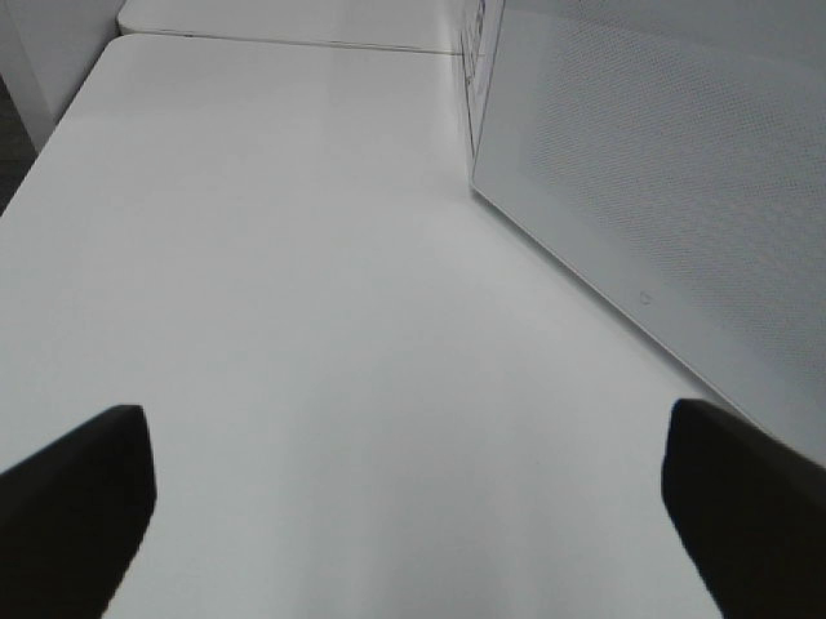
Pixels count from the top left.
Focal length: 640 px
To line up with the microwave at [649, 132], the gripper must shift right.
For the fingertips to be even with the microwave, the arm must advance 248 mm.
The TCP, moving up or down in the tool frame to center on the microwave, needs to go 25 mm up.
